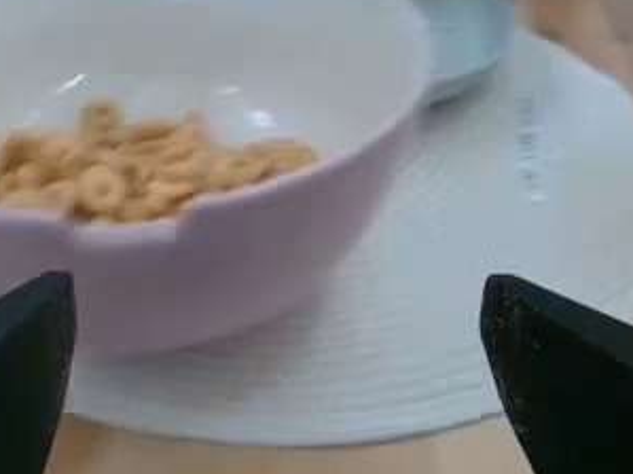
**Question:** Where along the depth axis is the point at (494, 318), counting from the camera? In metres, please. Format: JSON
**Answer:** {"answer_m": 0.107}

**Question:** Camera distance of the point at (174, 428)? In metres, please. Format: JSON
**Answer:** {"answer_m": 0.204}

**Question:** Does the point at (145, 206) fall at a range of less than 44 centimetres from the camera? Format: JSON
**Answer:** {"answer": true}

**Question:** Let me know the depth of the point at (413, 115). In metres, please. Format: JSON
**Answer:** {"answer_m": 0.178}

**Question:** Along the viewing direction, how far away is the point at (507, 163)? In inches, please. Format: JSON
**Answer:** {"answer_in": 12.8}

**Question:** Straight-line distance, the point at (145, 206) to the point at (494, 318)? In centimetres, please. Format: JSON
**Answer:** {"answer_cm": 13.3}

